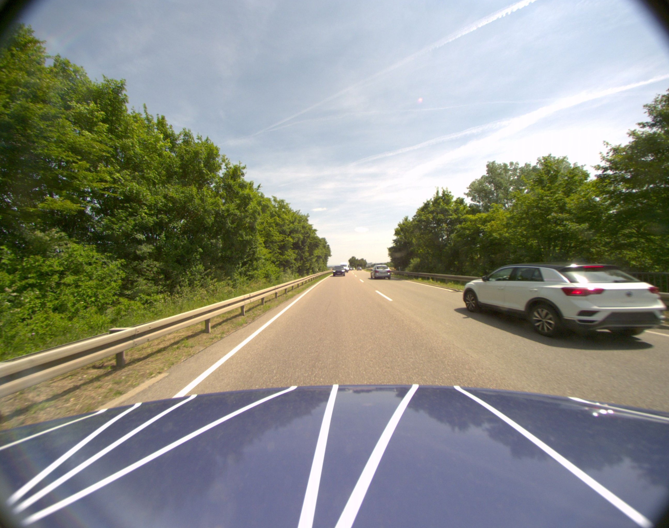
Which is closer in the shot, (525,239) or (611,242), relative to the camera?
(611,242)

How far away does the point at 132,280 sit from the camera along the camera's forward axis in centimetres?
820

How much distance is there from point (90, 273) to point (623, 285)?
11311 millimetres

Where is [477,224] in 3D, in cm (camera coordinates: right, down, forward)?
(1142, -315, 1877)

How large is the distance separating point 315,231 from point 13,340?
107 ft

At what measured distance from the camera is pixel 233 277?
13.6 metres

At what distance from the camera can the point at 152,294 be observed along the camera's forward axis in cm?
846

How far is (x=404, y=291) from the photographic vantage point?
14645 mm

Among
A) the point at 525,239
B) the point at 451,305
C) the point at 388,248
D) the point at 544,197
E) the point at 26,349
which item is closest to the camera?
the point at 26,349

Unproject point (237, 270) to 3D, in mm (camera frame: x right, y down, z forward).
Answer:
(-5758, 393, 14068)

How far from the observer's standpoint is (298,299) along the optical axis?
487 inches

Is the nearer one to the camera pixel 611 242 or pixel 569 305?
pixel 569 305

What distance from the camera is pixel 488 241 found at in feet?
62.4

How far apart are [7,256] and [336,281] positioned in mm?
21276

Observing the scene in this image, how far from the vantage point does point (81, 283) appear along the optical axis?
6.25 meters

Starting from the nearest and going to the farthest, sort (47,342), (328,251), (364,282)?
(47,342)
(364,282)
(328,251)

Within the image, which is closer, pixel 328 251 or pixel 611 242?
pixel 611 242

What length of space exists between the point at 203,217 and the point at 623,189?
52.6 feet

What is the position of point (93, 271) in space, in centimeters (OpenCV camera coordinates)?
(-649, 21, 639)

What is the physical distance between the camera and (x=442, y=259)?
79.5ft

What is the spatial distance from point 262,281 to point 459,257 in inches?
720

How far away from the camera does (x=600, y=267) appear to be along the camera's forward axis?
39.1ft

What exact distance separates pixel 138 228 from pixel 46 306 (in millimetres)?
3342
